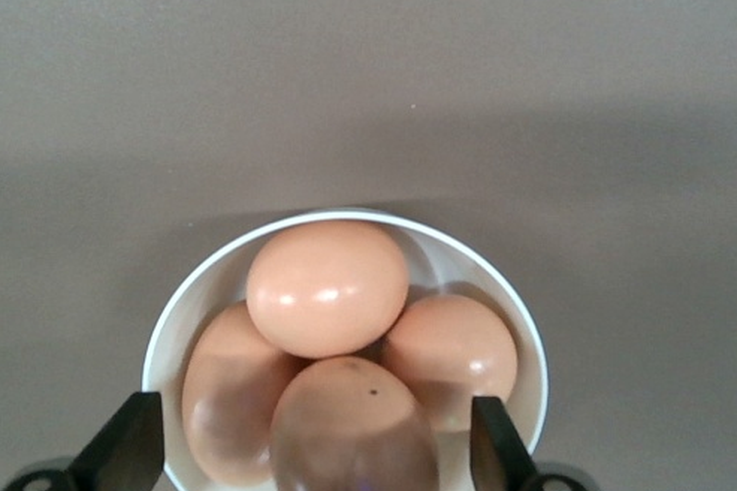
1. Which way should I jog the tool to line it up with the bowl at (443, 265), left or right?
right
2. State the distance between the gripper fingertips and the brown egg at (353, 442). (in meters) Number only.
0.027
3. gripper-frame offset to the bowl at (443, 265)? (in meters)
0.039 to the right; 0.035 up; 0.031 forward
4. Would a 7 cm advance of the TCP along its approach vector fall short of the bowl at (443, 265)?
No.
